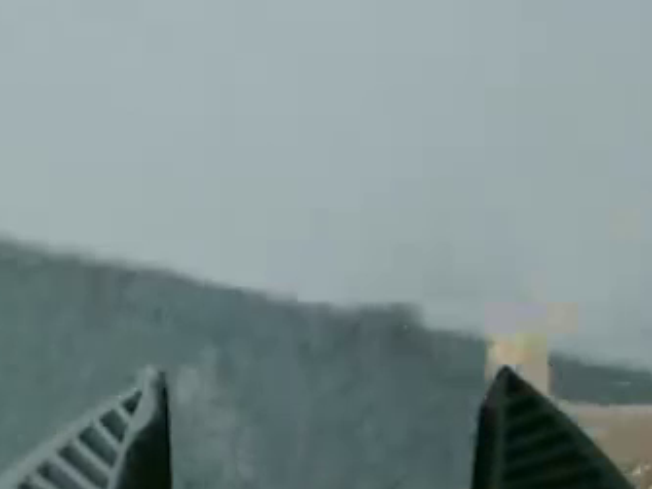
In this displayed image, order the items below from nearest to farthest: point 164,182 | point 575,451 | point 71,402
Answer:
point 575,451, point 71,402, point 164,182

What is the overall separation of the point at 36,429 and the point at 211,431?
8.2 cm

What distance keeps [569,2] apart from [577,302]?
0.605 feet

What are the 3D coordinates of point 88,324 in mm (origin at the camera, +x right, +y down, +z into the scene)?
(-128, 43, 465)

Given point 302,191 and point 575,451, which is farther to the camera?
point 302,191

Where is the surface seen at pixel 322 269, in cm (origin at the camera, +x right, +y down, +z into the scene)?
(-0.2, 1.5, 52.6)

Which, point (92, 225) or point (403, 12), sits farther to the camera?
point (92, 225)

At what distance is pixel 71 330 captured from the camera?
45.8 centimetres

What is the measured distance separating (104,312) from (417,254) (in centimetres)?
18.2

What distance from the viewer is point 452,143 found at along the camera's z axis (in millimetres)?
469

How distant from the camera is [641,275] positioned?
51.3 centimetres

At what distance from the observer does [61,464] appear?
0.320ft

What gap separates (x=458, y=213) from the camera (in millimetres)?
495

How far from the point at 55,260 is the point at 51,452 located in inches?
16.61

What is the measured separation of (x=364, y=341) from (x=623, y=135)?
0.174 m

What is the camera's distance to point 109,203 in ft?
1.673

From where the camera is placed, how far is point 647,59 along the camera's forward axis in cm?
43.6

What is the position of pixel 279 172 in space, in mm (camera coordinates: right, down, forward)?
(-26, -40, 487)

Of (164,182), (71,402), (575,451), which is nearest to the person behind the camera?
(575,451)

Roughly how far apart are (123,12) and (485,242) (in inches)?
9.24

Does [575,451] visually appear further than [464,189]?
No

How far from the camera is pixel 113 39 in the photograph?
44.7 cm

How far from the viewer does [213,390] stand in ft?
1.455
